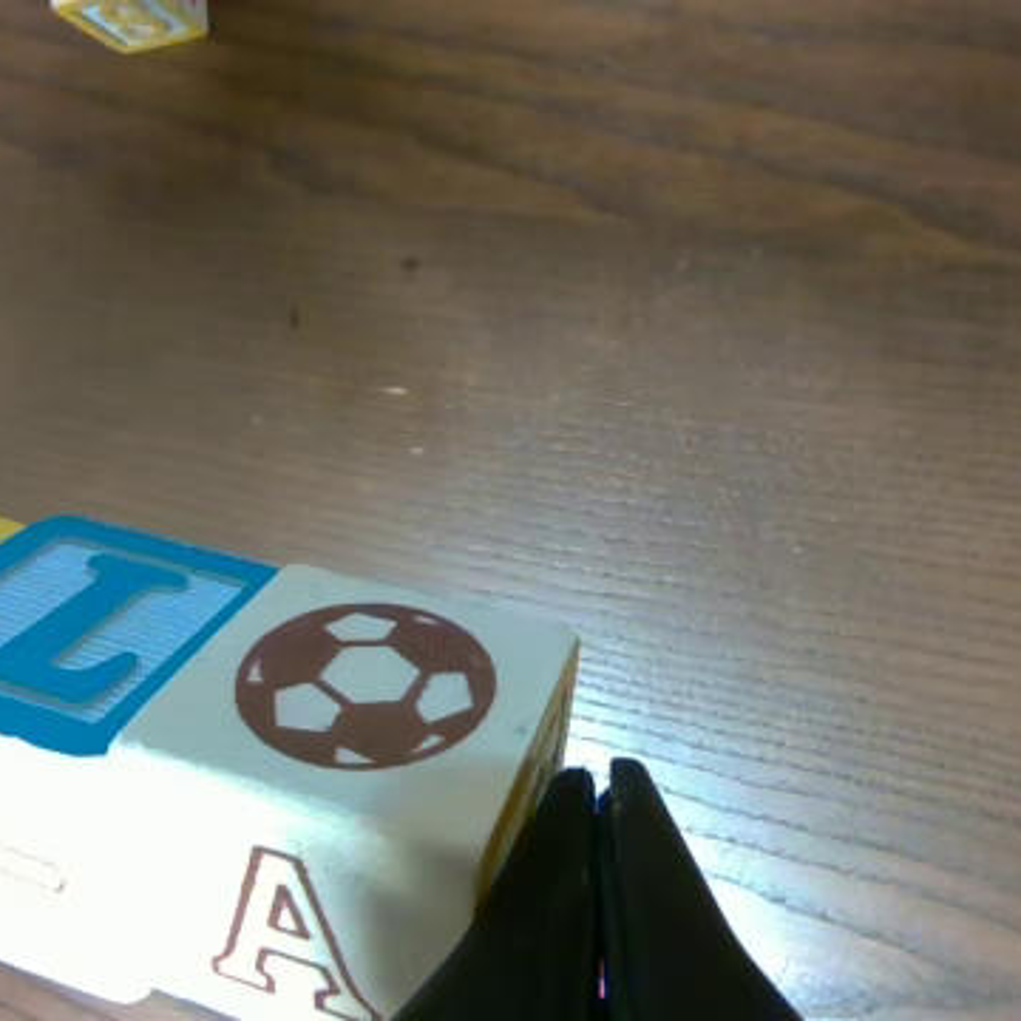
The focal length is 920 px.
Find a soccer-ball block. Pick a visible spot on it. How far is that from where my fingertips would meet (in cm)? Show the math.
Where the fingertips would meet: pixel (571, 844), depth ~ 9.5 cm
Soccer-ball block: pixel (364, 684), depth ~ 8.9 cm
Forward = object depth - fingertip depth = 8.9 - 9.5 = -0.6 cm
Right of the fingertips ~ -2.0 cm
Down from the fingertips ~ -1.8 cm
Total distance = sqrt(forward**2 + right**2 + down**2) = sqrt((-0.6)**2 + (-2.0)**2 + (-1.8)**2) = 2.8 cm
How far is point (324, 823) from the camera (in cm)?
7.5
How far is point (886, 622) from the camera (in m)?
0.232
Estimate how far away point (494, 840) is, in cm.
7.6
